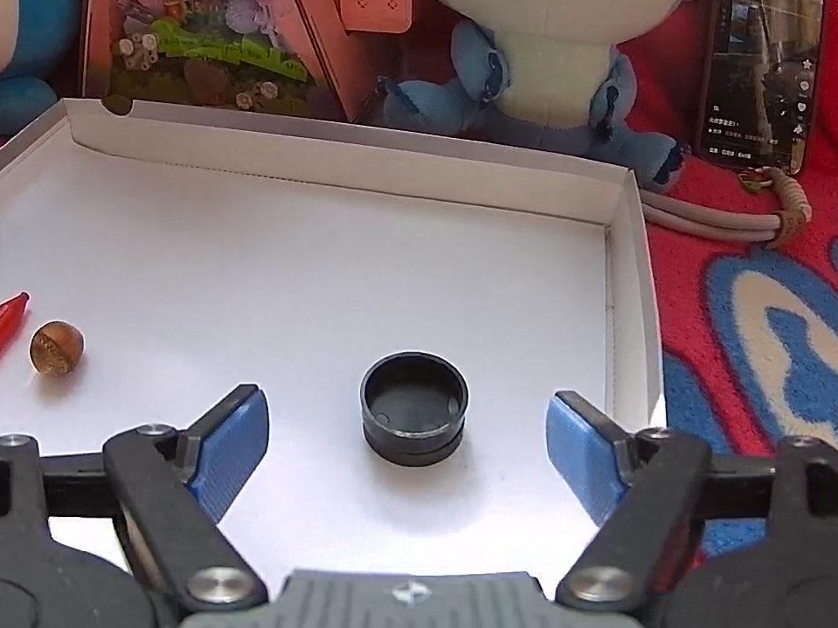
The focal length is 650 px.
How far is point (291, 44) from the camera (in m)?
0.321
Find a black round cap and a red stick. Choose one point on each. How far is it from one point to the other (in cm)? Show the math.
Black round cap: at (413, 397), depth ≈ 20.9 cm
Red stick: at (7, 327), depth ≈ 22.1 cm
Difference across the image ≈ 16.2 cm
Depth difference = 22.1 - 20.9 = 1.2 cm
Straight-line distance = sqrt(difference across the image^2 + depth difference^2) = sqrt(16.2^2 + 1.2^2) = 16.2 cm
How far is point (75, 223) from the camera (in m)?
0.281
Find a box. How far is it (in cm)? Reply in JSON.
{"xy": [335, 175], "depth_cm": 30.7}
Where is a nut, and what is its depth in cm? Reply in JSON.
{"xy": [57, 349], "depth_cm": 20.5}
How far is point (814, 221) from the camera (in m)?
0.310
